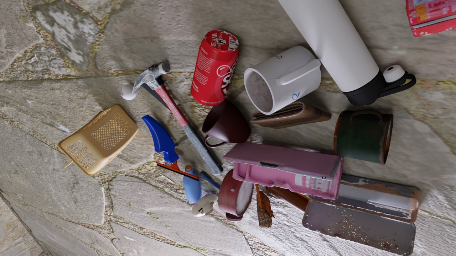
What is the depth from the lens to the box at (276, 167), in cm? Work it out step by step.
Edge pixels: (223, 158), (341, 176)
True span across the view: about 24.5 cm
Apparent span = sqrt((341 - 223)^2 + (176 - 158)^2) = 119 px
Focal length: about 330 px
Distance = focal length * true span / apparent span = 330 * 24.5 / 119 = 67.9 cm
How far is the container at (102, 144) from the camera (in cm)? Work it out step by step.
Edge pixels: (64, 167), (131, 118)
True span across the view: about 23.6 cm
Apparent span = sqrt((131 - 64)^2 + (167 - 118)^2) = 83 px
Distance = focal length * true span / apparent span = 330 * 23.6 / 83 = 93.8 cm
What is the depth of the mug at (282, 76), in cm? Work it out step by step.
Edge pixels: (248, 96), (319, 60)
True span across the view: about 12.9 cm
Apparent span = sqrt((319 - 248)^2 + (96 - 60)^2) = 80 px
Distance = focal length * true span / apparent span = 330 * 12.9 / 80 = 53.2 cm
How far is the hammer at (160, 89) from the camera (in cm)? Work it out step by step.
Edge pixels: (159, 62), (217, 175)
True span across the view: about 31.9 cm
Apparent span = sqrt((217 - 159)^2 + (175 - 62)^2) = 127 px
Distance = focal length * true span / apparent span = 330 * 31.9 / 127 = 82.9 cm
